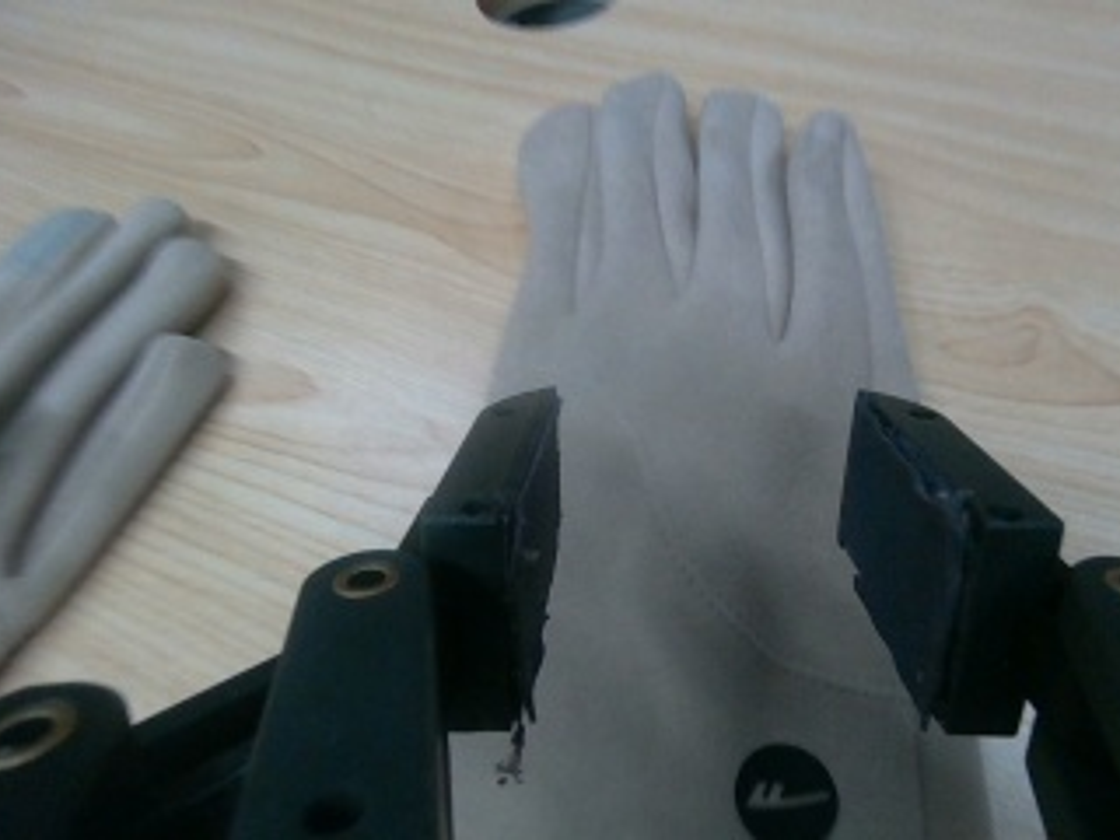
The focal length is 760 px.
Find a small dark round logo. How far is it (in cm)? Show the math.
Location: (785, 799)
Opposite edges: (736, 792), (834, 792)
Apparent span = 834 - 736 = 98 px
Physical span ≈ 1.2 cm
Depth = focal length * physical span / apparent span = 760 * 1.2 / 98 = 9.3 cm
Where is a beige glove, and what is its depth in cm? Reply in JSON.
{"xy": [50, 400], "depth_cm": 15.3}
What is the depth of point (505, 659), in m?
0.069
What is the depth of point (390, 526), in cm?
15.1
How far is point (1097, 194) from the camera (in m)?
0.185
